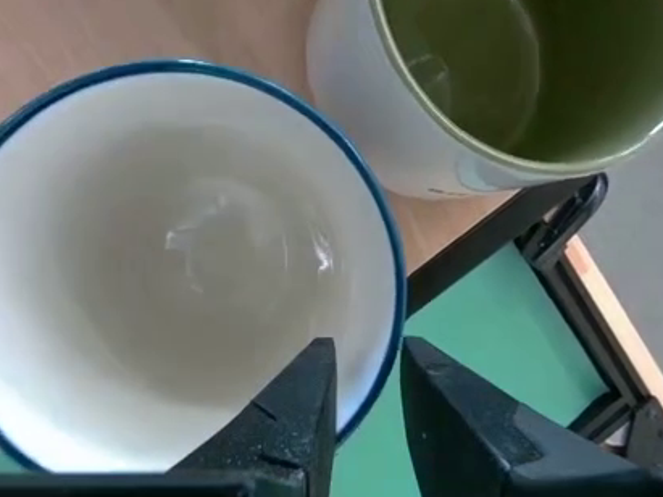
1. How far is the olive-green-inside mug seen at (544, 70) displaced sideways from the gripper fingers?
[a] 7 cm right
[b] 7 cm left
[a] 7 cm right
2. In gripper-forward terms, how far away is the olive-green-inside mug seen at (544, 70) from the tips?
[a] 13 cm
[b] 22 cm
[c] 8 cm
[a] 13 cm
3. How much higher or lower than the tool line is the olive-green-inside mug seen at (544, 70), as seen by the wrist camera?
[a] 6 cm down
[b] 6 cm up
[b] 6 cm up
